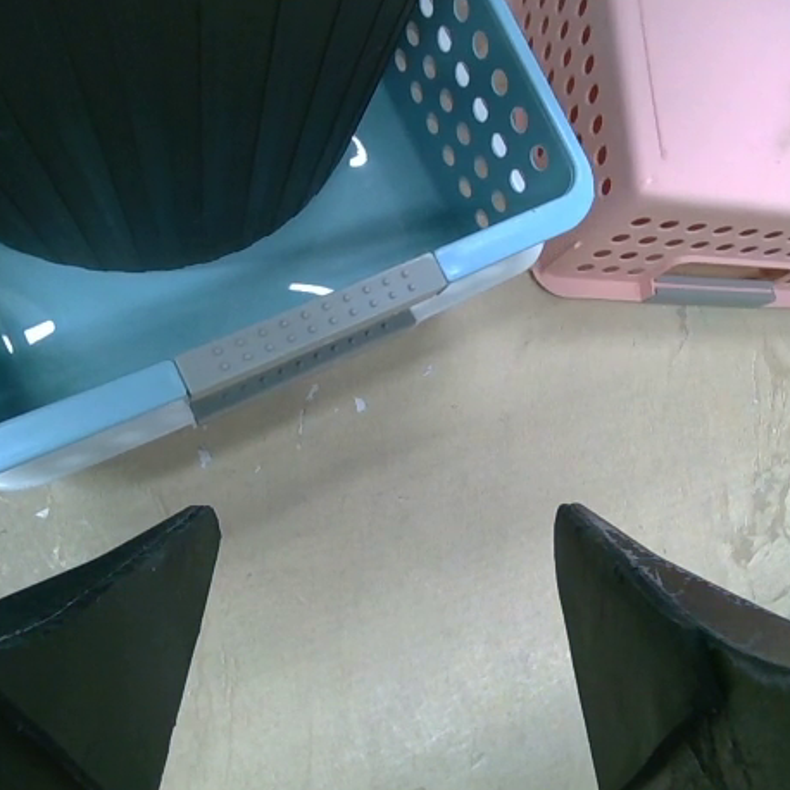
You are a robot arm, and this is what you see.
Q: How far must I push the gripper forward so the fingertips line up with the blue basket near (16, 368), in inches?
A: 3.6
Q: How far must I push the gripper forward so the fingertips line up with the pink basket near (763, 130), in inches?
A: 8.1
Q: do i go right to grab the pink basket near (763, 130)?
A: Yes
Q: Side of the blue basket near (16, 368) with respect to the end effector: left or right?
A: left
